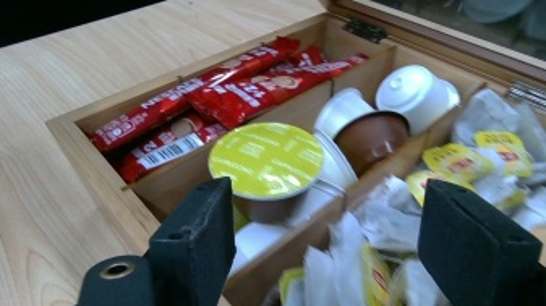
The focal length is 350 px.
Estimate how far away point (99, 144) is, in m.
0.191
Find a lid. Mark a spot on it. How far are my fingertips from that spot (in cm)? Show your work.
Where the fingertips would meet: pixel (327, 213), depth ≈ 11.2 cm
Lid: pixel (268, 156), depth ≈ 16.1 cm
Ahead = object depth - fingertip depth = 16.1 - 11.2 = 4.9 cm
Right of the fingertips ≈ -2.3 cm
Down from the fingertips ≈ -2.3 cm
Distance = √(ahead² + right² + down²) = √(4.9² + (-2.3)² + (-2.3)²) = 5.9 cm
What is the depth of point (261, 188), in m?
0.149
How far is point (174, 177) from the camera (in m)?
0.173
